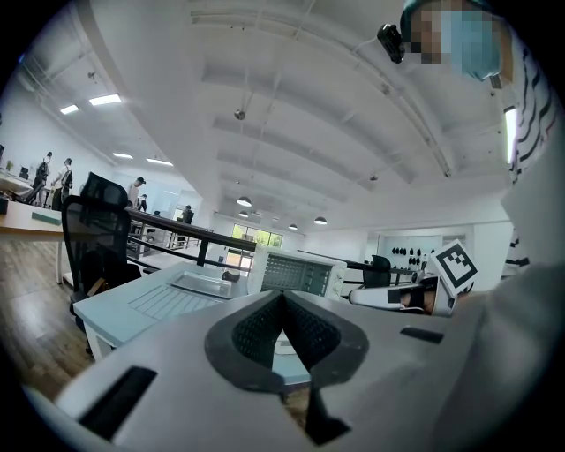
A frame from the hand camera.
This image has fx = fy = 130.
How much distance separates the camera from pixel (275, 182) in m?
4.78m
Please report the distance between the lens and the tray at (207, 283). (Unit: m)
0.61m
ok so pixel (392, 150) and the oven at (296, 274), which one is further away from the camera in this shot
pixel (392, 150)
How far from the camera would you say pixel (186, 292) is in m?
0.45m
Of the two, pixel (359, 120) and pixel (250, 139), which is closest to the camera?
pixel (359, 120)
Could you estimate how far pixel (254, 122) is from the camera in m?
2.68m
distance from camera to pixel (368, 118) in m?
1.91m
